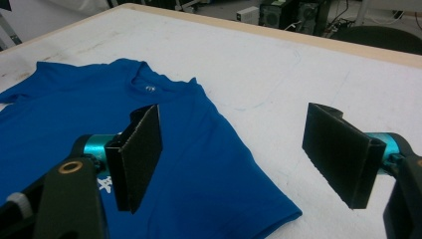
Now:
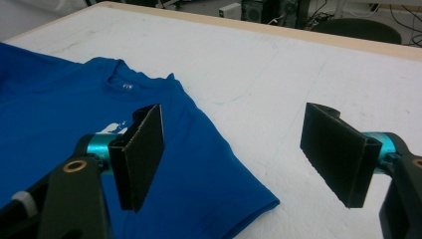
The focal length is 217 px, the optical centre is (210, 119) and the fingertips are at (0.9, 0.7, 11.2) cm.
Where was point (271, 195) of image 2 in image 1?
[293, 206]
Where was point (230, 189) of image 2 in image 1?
[251, 197]
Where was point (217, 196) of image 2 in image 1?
[238, 203]
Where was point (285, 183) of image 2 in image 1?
[306, 194]
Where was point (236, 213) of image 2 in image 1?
[257, 222]
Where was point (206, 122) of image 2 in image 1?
[227, 128]
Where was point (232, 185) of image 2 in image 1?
[253, 193]
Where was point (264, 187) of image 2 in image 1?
[285, 197]
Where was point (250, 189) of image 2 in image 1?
[271, 198]
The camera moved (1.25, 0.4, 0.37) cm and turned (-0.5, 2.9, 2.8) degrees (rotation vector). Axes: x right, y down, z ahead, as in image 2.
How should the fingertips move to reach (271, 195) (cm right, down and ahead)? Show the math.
In image 1: (293, 206)
Lens distortion: small, but the parallax is too slight for a reliable depth
Estimated depth ≈ 17.2 cm
Right of the camera = (x - centre x) · depth / focal length = (271 - 210) · 17.2 / 217 = 4.8 cm
Down from the camera = (y - centre y) · depth / focal length = (195 - 119) · 17.2 / 217 = 6.0 cm
From the fingertips = (right, down, depth) - fingertips = (4.8, 6.0, 17.2) - (0.9, 0.7, 11.2) = (3.9, 5.3, 6.0) cm
Would the fingertips close on that exact spot? no
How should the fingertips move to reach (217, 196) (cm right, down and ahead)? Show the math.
In image 1: (238, 203)
Lens distortion: small
With the camera's turn undone = (238, 203) rotated by (0.5, -2.9, -2.8) degrees = (231, 199)
Disparity in x = 231 - 217 = 14 px
Pixels from centre = 231 - 210 = 21 px
Depth = (focal length · move right - pixels from centre · move ahead) / disparity = (217 · 1.25 - 21 · 0.37) / 14 = (271.25 - 7.77) / 14 = 263.48 / 14 = 18.8 cm
Right of the camera = (x - centre x) · depth / focal length = (217 - 210) · 18.8 / 217 = 0.6 cm
Down from the camera = (y - centre y) · depth / focal length = (196 - 119) · 18.8 / 217 = 6.7 cm
From the fingertips = (right, down, depth) - fingertips = (0.6, 6.7, 18.8) - (0.9, 0.7, 11.2) = (-0.3, 6.0, 7.6) cm
Would the fingertips close on that exact spot? no
